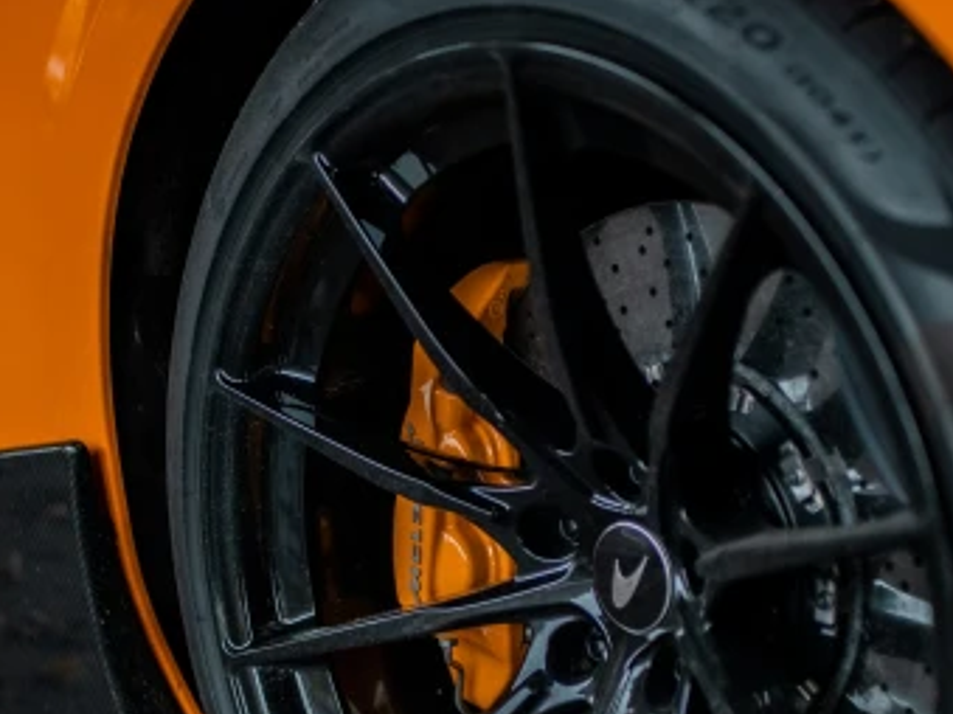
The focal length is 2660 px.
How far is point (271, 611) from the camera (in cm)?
155.0
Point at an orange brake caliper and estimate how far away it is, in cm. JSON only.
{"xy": [445, 532], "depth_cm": 151.2}
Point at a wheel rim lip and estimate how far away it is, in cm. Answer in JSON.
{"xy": [673, 622], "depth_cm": 132.5}
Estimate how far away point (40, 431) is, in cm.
161.1
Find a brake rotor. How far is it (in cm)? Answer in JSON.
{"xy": [799, 490], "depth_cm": 135.9}
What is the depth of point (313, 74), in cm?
142.1
